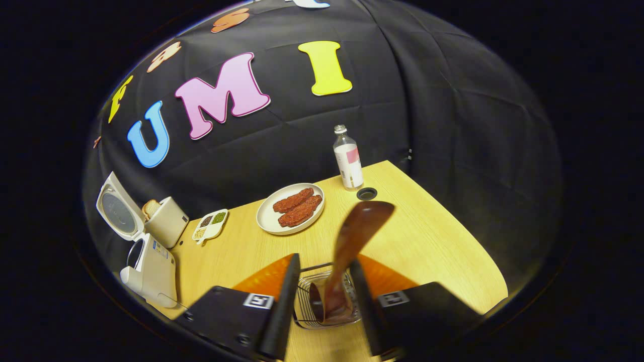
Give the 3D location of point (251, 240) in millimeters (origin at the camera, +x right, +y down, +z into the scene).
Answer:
(-194, 170, 381)

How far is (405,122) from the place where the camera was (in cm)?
67.1

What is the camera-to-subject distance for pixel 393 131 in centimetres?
67.7

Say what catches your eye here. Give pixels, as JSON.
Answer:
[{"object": "chopstick holder", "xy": [327, 296]}]

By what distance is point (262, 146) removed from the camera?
571mm

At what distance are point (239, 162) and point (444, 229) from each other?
695 millimetres

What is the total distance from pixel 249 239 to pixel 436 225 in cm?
45.8

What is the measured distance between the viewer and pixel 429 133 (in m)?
0.584

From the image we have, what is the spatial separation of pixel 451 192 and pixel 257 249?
0.817 metres

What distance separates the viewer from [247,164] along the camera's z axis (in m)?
0.589

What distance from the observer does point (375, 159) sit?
28.42 inches

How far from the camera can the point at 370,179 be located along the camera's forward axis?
0.490 meters

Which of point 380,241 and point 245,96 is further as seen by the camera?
point 245,96

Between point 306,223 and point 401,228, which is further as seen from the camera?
point 306,223

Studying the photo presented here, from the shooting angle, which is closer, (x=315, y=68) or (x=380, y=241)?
(x=380, y=241)

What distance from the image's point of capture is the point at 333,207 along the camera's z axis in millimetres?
423

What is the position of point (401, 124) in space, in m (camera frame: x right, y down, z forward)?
(0.384, -0.333, 0.672)

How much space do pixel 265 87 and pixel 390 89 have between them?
21.23 inches
